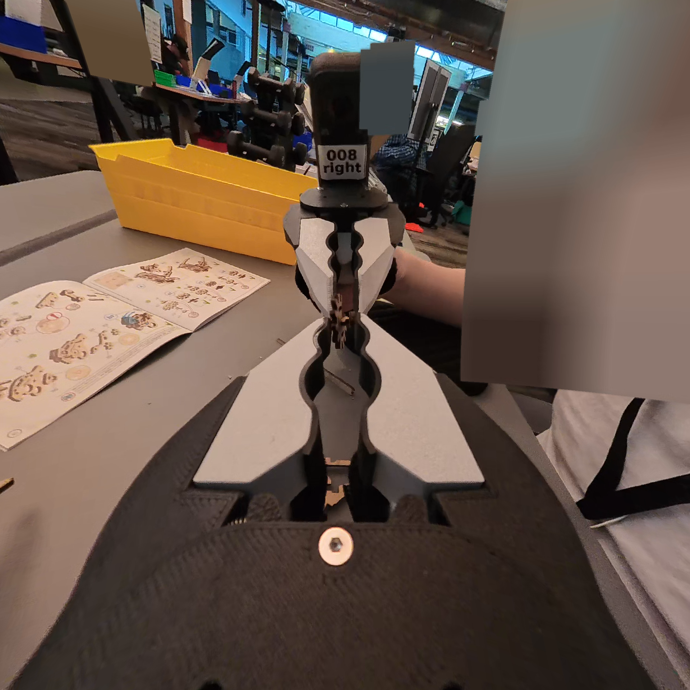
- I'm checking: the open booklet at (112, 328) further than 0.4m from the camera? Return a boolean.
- false
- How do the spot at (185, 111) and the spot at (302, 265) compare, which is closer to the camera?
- the spot at (302, 265)
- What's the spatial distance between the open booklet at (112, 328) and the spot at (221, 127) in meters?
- 5.106m
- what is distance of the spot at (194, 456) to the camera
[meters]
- 0.070m
